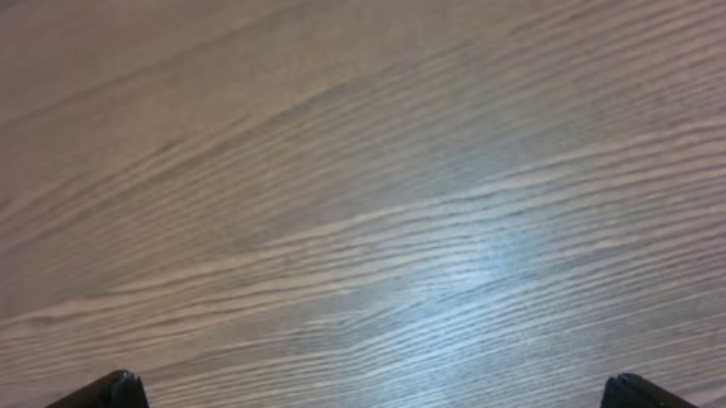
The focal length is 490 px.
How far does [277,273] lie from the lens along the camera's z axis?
0.371 meters

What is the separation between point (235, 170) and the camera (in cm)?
41.2

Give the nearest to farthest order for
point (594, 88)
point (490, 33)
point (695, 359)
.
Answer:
point (695, 359) → point (594, 88) → point (490, 33)

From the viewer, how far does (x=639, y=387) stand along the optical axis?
0.267 ft

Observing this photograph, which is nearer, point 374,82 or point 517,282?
point 517,282

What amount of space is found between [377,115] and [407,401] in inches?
8.48

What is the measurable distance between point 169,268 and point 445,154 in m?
0.238

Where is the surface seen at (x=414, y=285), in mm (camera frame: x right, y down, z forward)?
(36, 57, 340)

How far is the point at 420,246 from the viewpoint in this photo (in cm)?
34.8

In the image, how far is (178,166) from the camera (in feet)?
1.408

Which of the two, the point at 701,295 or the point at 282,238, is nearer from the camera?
the point at 701,295

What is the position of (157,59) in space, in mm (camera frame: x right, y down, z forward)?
(-199, -140, 479)

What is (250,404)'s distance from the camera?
1.123 ft

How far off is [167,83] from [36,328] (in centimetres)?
24.4

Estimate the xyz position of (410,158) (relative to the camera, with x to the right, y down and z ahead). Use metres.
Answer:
(0.036, -0.034, 0.373)

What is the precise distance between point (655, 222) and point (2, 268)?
0.536 metres

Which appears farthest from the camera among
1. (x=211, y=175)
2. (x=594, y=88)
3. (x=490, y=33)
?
(x=211, y=175)

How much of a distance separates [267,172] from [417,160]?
4.88 inches

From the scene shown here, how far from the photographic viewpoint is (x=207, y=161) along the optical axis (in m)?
0.422

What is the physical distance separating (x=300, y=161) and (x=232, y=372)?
16.9 centimetres

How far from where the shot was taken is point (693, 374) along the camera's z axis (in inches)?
10.95

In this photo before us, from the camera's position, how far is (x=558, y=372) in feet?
0.976

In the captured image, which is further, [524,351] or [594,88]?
[594,88]
